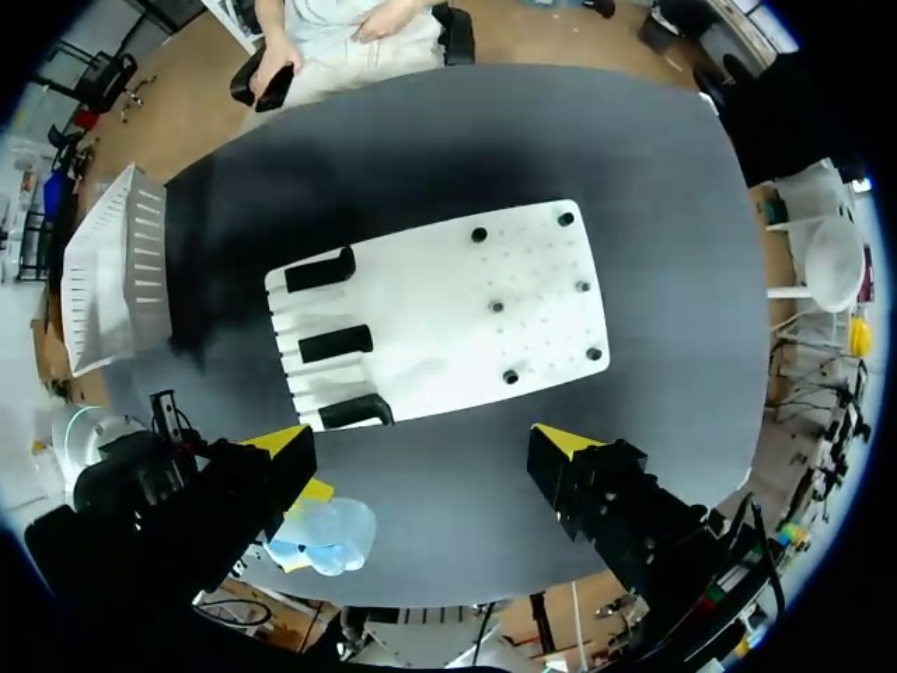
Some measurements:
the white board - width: 6.3 inches
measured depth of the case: 3.3 inches
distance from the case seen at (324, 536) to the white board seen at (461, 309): 7.6 inches
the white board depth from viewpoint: 9.5 inches
